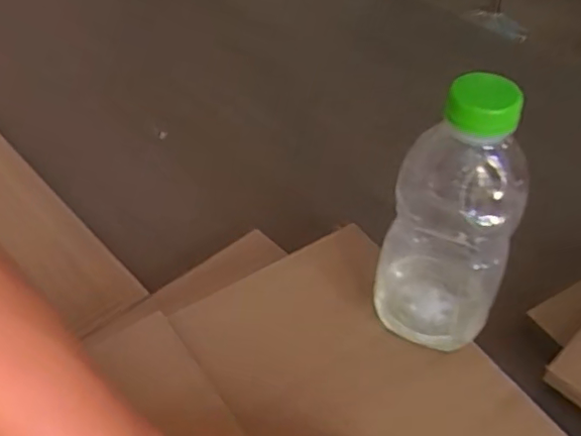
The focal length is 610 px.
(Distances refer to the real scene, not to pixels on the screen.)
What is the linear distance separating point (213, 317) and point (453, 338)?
0.19 m

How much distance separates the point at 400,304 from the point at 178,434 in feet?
0.64

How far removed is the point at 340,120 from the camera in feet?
3.28

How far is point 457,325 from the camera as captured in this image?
46.2cm

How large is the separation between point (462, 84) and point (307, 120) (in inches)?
26.15

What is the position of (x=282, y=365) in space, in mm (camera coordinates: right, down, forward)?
(-6, 112, 462)

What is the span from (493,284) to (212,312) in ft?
0.72

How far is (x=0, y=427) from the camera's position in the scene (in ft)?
0.95

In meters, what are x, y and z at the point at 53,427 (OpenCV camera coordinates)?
(-0.114, 0.101, 0.294)

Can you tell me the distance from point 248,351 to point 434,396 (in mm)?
142

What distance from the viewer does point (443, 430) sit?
1.415ft

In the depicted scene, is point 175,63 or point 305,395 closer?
point 305,395

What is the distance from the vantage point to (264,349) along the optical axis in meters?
0.47

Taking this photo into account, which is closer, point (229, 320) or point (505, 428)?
point (505, 428)

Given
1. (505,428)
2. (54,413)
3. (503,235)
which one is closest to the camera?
(54,413)

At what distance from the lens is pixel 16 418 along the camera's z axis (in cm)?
28.8

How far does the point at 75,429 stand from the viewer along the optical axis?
0.30m

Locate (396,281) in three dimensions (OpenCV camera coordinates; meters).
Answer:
(0.088, 0.052, 0.503)

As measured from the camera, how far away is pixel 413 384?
456 millimetres

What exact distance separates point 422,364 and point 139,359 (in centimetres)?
21.3

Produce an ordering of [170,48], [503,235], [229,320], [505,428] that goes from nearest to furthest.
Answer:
[503,235], [505,428], [229,320], [170,48]

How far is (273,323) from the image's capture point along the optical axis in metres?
0.48

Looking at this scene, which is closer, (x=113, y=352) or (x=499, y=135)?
(x=499, y=135)
